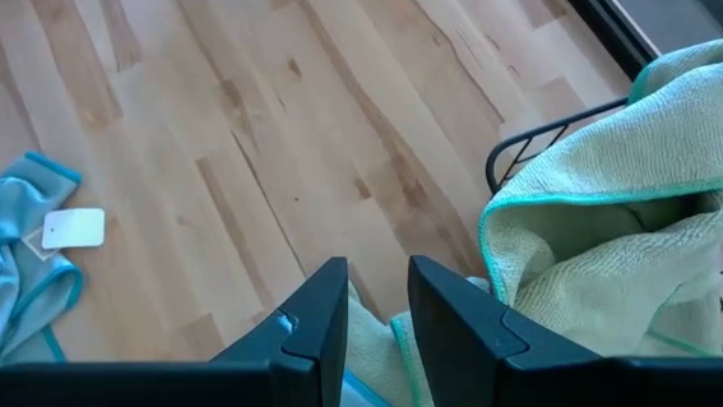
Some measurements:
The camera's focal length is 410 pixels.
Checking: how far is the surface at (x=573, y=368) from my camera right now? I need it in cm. 4.5
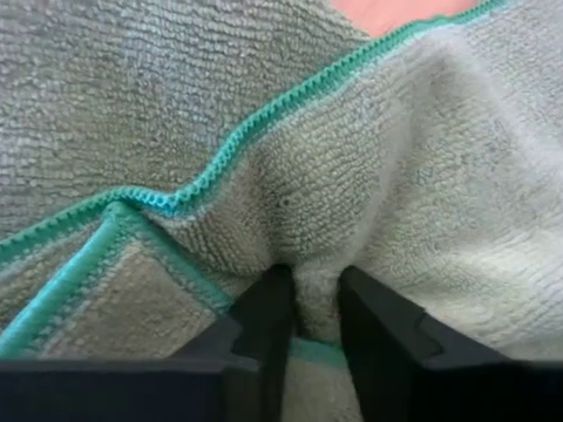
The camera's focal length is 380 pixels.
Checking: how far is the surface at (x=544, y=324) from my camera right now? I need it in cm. 11.2
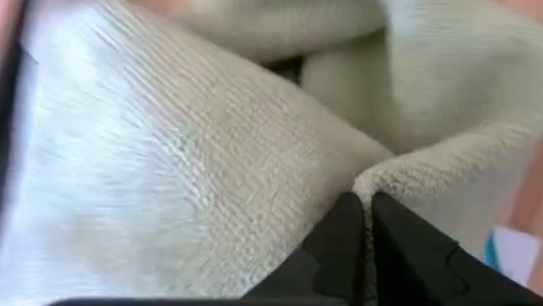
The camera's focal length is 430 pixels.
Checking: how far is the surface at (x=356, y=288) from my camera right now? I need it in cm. 6.7
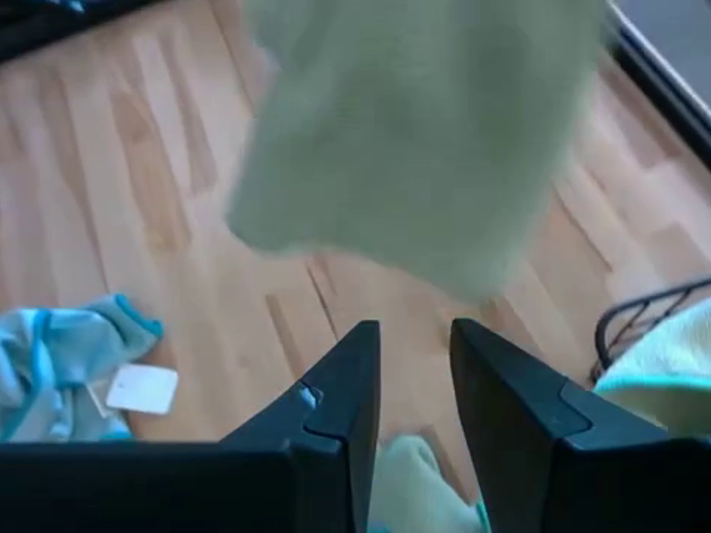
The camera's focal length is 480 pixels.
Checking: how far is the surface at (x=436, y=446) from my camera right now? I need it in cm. 35.9
